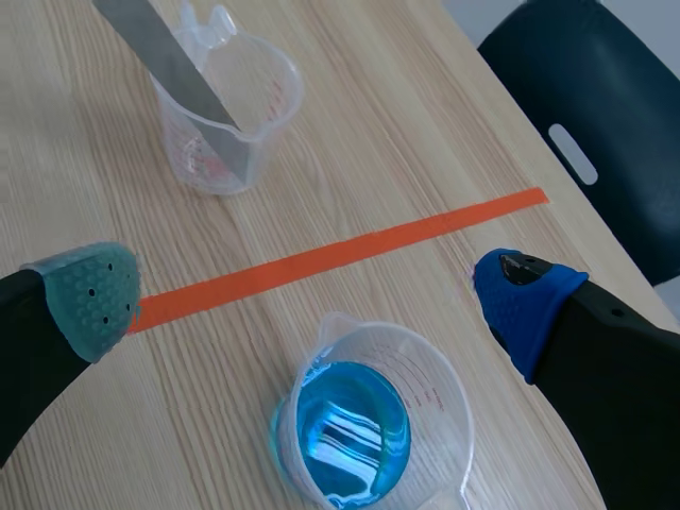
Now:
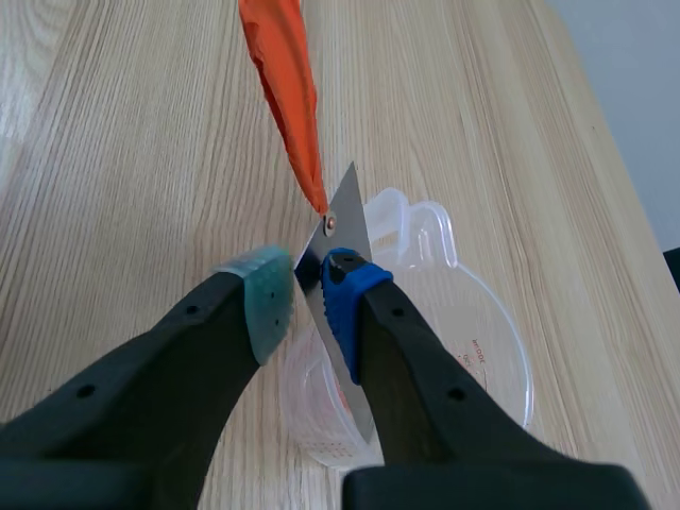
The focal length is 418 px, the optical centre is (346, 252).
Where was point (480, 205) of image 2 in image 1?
[295, 30]
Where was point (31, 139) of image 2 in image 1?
out of view
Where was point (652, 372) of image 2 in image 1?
[464, 112]
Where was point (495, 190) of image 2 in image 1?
[305, 17]
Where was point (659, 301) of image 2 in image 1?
[465, 66]
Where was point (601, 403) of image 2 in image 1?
[424, 136]
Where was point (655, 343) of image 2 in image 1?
[464, 94]
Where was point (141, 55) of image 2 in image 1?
out of view
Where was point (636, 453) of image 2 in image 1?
[456, 160]
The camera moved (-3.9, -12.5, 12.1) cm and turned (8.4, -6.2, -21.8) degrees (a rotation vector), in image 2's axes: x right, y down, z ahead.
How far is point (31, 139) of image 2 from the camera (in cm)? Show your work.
Same point in image 1: out of view, so can't triangulate
Depth by eye ≈ 21.0 cm
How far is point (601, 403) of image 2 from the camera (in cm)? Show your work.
Same point in image 1: (424, 136)
Lens distortion: small
Without the rotation = (424, 136) rotated by (-8.4, 6.2, 21.8) degrees = (495, 242)
Parallax in y = 242 − 403 = -161 px
Pixels from centre = 242 − 252 = -10 px
Depth = (focal length × move down − pixels from centre × move ahead) / parallax = (418 × (-12.5) − (-10) × 12.1) / (-161) = (-5225 − (-121)) / (-161) = -5104 / (-161) = 31.7 cm
